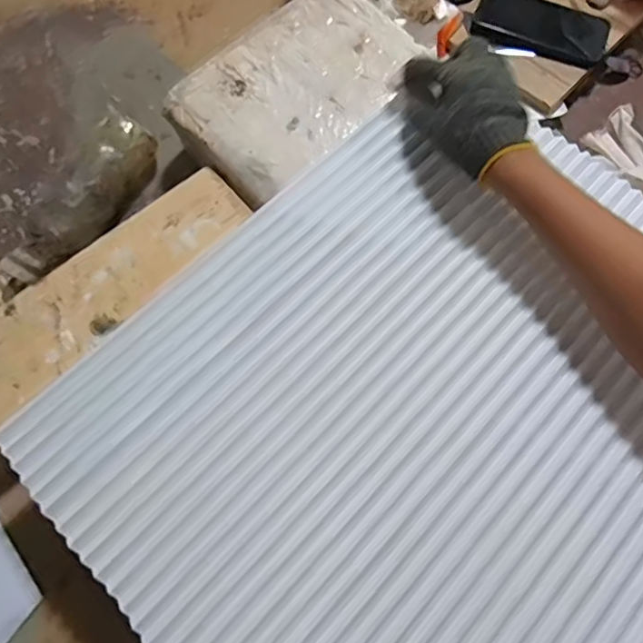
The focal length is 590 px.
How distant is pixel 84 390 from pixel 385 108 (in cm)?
39.0

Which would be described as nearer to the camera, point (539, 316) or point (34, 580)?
point (539, 316)

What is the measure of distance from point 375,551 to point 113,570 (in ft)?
0.645

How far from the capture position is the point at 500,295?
506 mm

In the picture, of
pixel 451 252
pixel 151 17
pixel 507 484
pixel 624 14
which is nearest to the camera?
pixel 507 484

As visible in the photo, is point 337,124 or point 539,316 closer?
point 539,316

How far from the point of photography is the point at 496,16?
693 millimetres

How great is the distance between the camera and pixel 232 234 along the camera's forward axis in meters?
0.600

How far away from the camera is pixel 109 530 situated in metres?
0.494

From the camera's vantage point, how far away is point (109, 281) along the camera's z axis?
604mm

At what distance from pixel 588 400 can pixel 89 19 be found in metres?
0.780

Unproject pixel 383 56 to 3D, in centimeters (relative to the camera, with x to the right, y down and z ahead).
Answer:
(6.9, -29.3, 62.2)

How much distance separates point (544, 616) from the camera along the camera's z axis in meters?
0.423

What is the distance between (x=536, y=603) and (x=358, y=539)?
0.136 m

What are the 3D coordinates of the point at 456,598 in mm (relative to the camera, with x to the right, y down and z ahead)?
(99, 198, 434)

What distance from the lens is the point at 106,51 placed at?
0.790 m

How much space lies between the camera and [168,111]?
2.118 ft

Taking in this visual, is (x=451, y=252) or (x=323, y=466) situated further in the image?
(x=451, y=252)

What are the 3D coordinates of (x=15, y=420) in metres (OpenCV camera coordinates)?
(-0.251, 0.080, 0.543)

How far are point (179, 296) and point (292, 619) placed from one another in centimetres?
29.5

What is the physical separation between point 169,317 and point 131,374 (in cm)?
6.0

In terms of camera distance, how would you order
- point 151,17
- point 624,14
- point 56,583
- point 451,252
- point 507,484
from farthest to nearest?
1. point 151,17
2. point 624,14
3. point 56,583
4. point 451,252
5. point 507,484

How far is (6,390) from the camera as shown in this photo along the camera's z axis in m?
0.581
